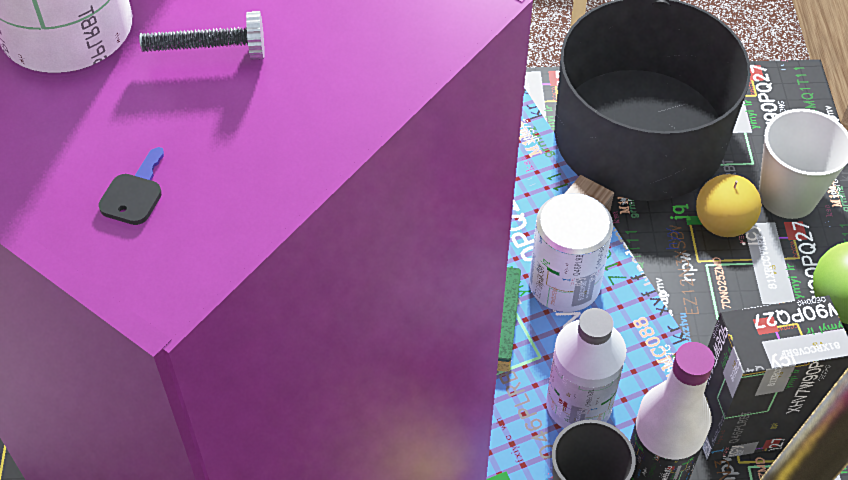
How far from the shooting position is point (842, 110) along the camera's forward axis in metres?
2.57

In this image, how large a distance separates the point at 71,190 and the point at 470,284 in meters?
0.31

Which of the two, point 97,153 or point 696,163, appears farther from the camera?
point 696,163

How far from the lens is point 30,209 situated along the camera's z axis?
58.3 cm

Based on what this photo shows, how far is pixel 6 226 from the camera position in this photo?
57.6 centimetres

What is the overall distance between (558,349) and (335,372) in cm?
44.8

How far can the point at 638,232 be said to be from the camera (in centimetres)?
132.8

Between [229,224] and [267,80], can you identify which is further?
[267,80]

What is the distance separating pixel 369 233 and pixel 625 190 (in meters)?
0.74

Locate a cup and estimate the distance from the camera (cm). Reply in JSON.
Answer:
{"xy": [801, 151], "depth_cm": 134.5}

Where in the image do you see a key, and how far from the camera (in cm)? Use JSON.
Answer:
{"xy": [133, 193], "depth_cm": 58.4}

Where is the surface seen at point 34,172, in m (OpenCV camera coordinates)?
(-0.186, -0.032, 0.596)

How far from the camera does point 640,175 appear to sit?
131.8cm

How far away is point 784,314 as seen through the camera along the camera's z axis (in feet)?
3.52

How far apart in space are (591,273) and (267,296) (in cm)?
67.1

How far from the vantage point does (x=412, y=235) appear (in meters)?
0.70

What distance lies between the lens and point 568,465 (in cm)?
112.7

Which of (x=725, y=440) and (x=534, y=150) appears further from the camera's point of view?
(x=534, y=150)

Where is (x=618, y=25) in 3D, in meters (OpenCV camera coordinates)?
(0.219, -0.241, 1.401)
